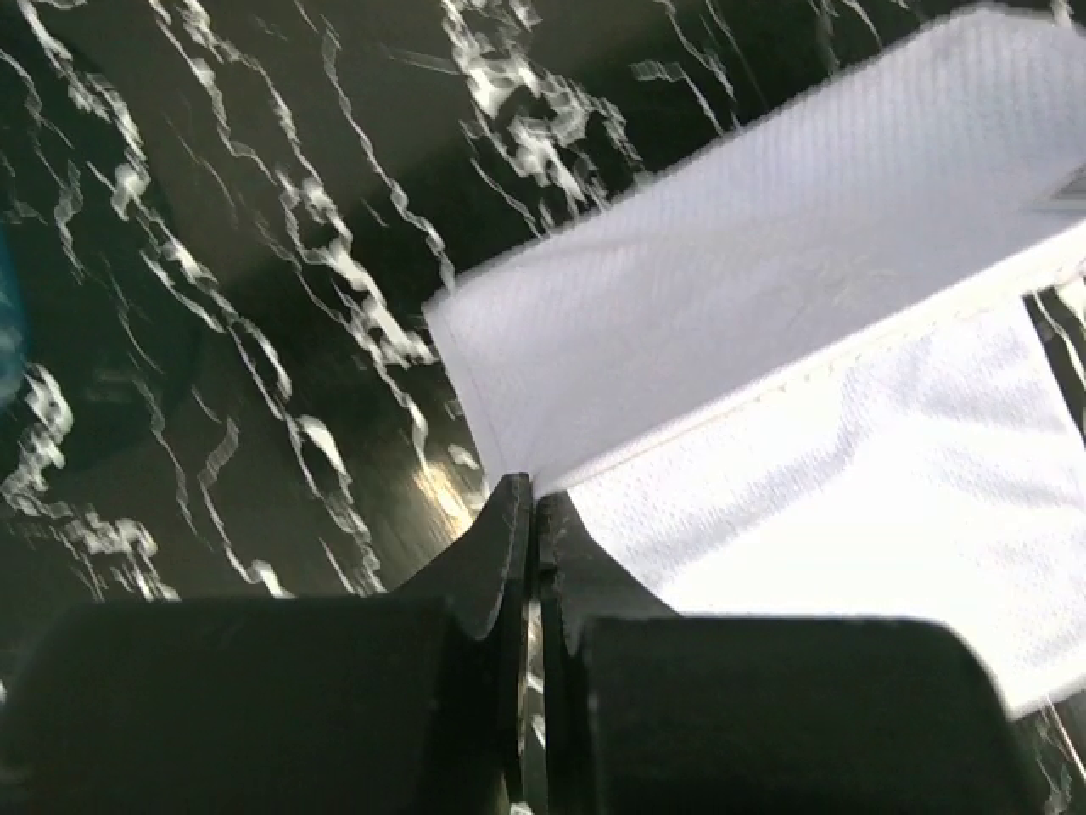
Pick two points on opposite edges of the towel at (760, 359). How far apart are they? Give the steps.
Actual size ≈ 27.2 cm
Endpoints: (443, 359), (1044, 359)
Size in pixels = 1044 - 443 = 601 px
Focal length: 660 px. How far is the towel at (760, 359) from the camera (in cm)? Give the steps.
Depth = focal length × actual size / size in pixels = 660 × 27.2 / 601 = 29.9 cm
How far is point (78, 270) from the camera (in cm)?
28.9
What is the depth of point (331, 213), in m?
0.288
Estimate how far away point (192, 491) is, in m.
0.302
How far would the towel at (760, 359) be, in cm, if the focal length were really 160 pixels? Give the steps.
Depth = focal length × actual size / size in pixels = 160 × 27.2 / 601 = 7.2 cm
